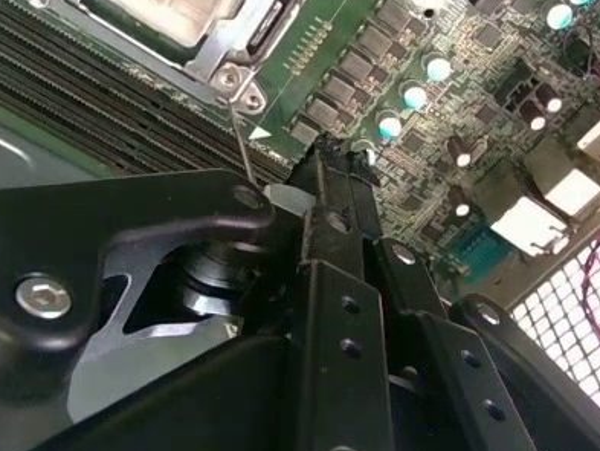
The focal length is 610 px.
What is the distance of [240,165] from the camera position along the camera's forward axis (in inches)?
9.24

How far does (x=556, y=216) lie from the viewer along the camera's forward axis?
21.2 centimetres

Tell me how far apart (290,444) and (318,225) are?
0.06 metres

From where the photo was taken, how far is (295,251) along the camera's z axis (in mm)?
115

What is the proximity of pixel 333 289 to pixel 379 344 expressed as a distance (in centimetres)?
1.1

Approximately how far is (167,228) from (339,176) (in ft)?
0.20

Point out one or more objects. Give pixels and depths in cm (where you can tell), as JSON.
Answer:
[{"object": "thin wire lever", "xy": [245, 155]}, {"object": "cpu cover", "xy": [263, 29], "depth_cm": 20.2}]

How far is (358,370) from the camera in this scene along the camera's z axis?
79 millimetres

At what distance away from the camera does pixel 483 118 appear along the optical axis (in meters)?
0.22

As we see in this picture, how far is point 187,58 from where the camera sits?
0.681ft

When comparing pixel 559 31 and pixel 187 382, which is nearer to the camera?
pixel 187 382

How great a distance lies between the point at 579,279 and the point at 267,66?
5.07 inches

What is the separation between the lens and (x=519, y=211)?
0.21 meters

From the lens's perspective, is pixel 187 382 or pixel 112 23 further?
pixel 112 23

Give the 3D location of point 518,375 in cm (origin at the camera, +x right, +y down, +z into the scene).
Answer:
(3.8, 2.6, 10.5)

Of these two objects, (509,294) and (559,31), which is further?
(509,294)

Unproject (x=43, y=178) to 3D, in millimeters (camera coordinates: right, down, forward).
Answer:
(-97, -18, 227)

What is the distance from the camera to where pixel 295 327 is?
0.09 metres
